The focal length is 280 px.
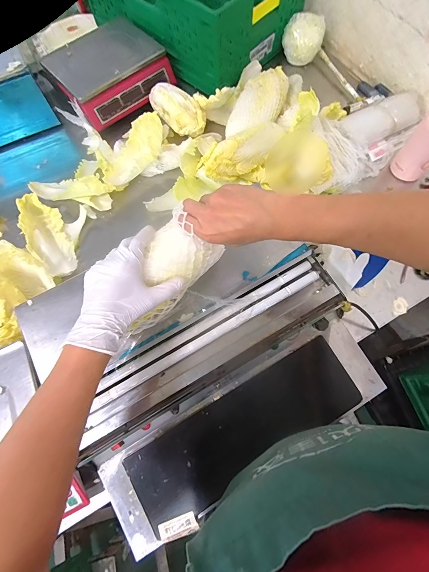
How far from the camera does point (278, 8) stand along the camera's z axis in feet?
2.57

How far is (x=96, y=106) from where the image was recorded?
768 mm

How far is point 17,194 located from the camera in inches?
30.39

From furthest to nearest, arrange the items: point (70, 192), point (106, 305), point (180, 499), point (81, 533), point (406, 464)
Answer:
point (81, 533) → point (70, 192) → point (180, 499) → point (106, 305) → point (406, 464)

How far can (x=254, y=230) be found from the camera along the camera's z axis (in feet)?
1.09

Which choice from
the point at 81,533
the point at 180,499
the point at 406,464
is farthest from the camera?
the point at 81,533

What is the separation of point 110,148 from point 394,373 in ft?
3.30

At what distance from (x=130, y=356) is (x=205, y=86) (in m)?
0.84

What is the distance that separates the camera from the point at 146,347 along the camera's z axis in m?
0.43

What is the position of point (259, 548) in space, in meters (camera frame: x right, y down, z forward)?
(0.032, 0.182, 0.198)

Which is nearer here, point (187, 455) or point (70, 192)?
point (187, 455)

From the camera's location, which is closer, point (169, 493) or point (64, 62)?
point (169, 493)

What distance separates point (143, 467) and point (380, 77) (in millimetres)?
1099

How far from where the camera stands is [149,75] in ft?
2.62

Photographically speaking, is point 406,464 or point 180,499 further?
point 180,499

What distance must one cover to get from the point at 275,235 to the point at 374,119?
2.096ft

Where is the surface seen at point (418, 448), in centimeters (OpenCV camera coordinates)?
(16.5, 13.2, 23.2)

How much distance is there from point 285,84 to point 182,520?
38.06 inches

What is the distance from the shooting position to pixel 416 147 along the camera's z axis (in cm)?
63.5

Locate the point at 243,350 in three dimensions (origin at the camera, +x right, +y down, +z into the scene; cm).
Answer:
(4.6, 10.1, 44.7)

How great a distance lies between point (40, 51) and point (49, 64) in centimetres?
70.7

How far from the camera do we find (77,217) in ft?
2.41

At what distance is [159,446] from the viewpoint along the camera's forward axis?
441 millimetres
